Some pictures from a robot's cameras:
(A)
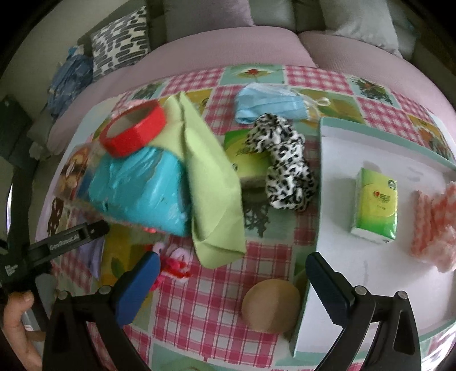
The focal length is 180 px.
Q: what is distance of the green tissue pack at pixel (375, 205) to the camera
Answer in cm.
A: 11.6 centimetres
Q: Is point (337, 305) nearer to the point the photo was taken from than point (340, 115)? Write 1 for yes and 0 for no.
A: 1
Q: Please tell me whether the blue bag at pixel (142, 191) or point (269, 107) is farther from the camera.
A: point (269, 107)
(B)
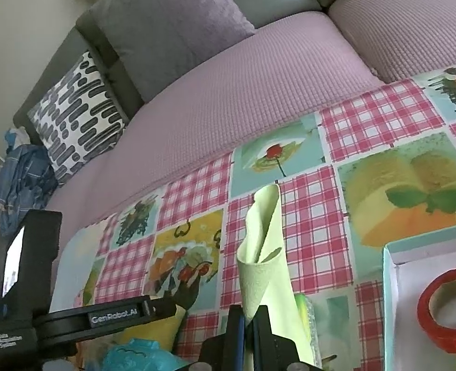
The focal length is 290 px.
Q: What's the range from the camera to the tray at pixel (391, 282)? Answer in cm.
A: 15.2 centimetres
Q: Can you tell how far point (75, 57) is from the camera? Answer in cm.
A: 100.8 centimetres
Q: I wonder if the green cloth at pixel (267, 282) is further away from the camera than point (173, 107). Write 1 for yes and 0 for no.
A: 0
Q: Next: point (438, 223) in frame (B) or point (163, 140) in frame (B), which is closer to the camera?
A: point (438, 223) in frame (B)
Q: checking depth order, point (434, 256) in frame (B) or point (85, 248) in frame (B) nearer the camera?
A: point (434, 256) in frame (B)
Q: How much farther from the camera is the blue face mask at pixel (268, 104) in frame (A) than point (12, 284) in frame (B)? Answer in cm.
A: 4.8 centimetres
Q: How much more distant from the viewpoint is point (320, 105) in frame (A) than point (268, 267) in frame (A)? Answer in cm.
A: 4.4 centimetres
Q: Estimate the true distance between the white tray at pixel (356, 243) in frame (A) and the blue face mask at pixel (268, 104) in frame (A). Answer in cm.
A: 18.0 centimetres
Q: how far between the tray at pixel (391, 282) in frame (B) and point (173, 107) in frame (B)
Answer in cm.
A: 62.5 centimetres
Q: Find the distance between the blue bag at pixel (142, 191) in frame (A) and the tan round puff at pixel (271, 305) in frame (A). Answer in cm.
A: 12.4 centimetres
